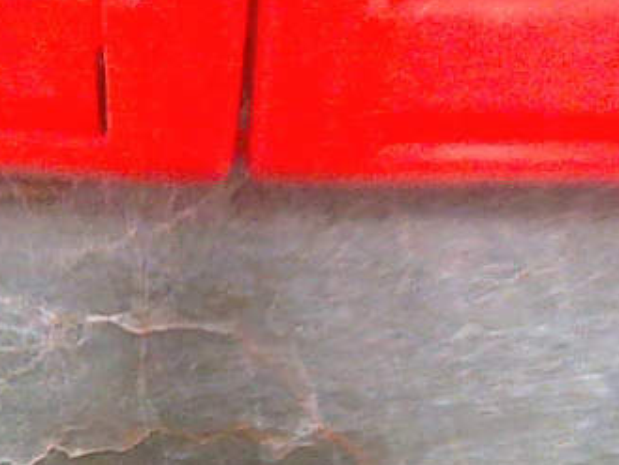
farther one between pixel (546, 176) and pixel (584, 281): pixel (584, 281)
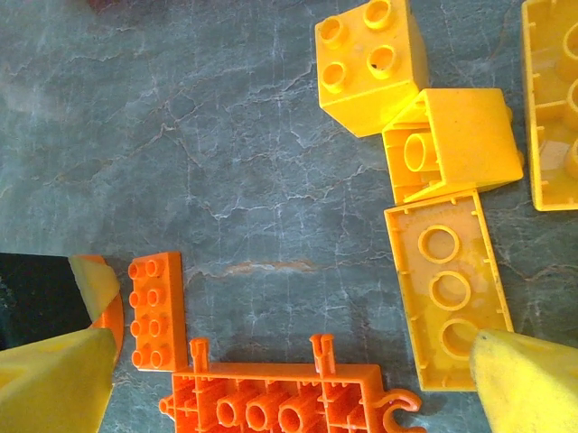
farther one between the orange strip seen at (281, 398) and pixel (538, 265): the orange strip seen at (281, 398)
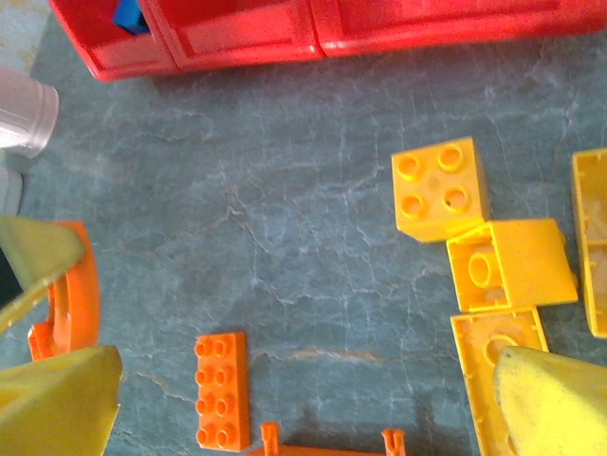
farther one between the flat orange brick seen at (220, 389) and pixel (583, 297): the flat orange brick seen at (220, 389)
